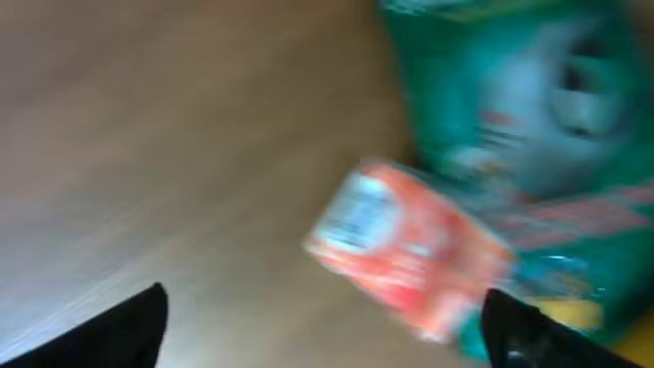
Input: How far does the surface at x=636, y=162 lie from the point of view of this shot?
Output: 16.8 cm
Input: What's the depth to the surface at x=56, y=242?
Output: 18.1 cm
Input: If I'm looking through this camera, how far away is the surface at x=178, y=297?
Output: 17.4 cm
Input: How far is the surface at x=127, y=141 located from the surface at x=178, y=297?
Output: 9.3 cm
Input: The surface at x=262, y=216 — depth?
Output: 17.9 cm
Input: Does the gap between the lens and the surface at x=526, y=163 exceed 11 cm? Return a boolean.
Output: true
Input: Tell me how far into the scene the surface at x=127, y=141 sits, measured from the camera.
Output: 18.8 cm
